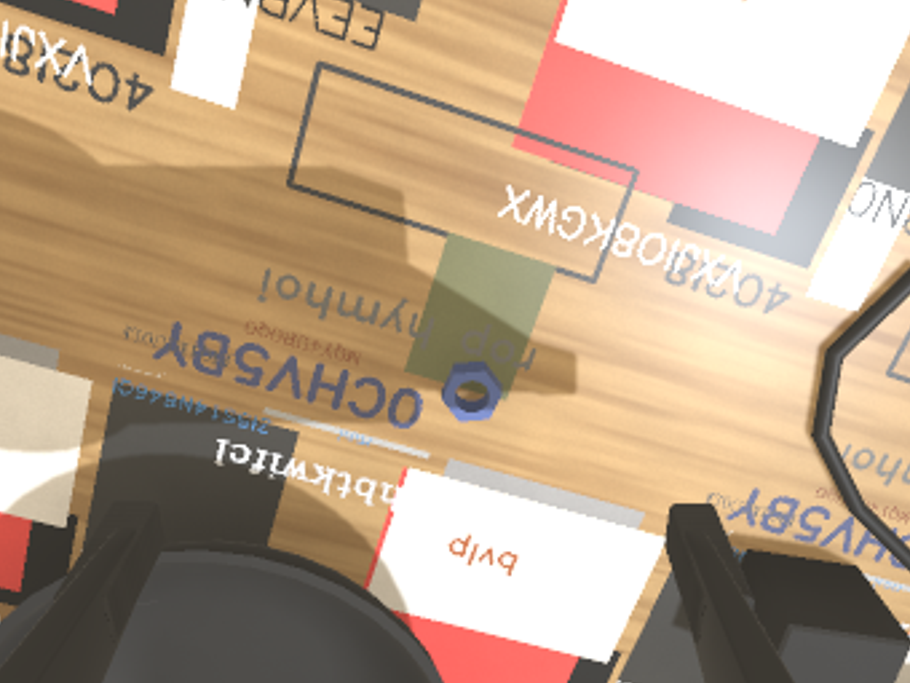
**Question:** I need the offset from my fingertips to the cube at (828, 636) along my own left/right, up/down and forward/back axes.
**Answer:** Right 9.6 cm / down 4.6 cm / forward 1.4 cm.

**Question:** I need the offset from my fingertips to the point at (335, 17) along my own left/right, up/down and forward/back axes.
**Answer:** Left 1.7 cm / up 8.8 cm / forward 5.7 cm.

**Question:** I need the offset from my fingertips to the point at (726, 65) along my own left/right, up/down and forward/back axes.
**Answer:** Right 6.7 cm / up 7.8 cm / forward 5.8 cm.

